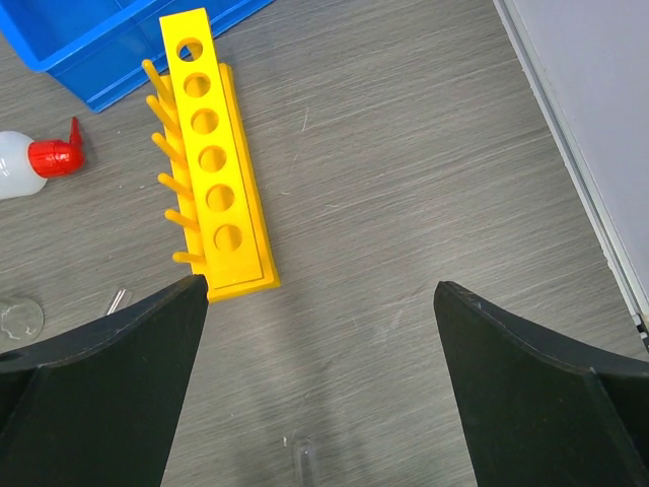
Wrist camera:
Q: If an object at the centre and the yellow holed rack located at x=219, y=217 were listed from left to right, would the yellow holed rack located at x=219, y=217 be listed before or after the centre object?
a. after
b. before
A: b.
Q: Would turning the camera right reduce the error in centring the blue divided bin located at x=91, y=45?
a. no
b. yes
A: a.
Q: Would the centre of the photo get closer to the blue divided bin located at x=91, y=45 if the blue divided bin located at x=91, y=45 were nudged slightly rightward?
a. no
b. yes
A: b.
